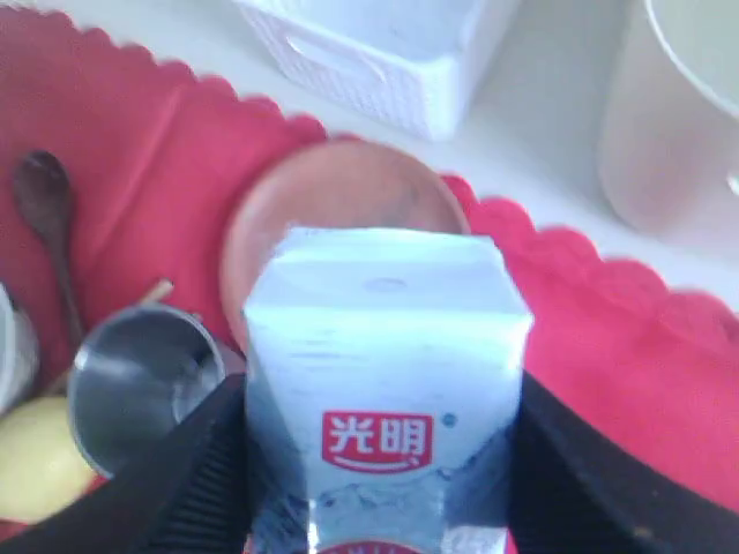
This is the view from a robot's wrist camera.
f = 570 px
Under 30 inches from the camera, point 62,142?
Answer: Yes.
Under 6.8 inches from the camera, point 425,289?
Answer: Yes.
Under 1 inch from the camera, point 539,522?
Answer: No.
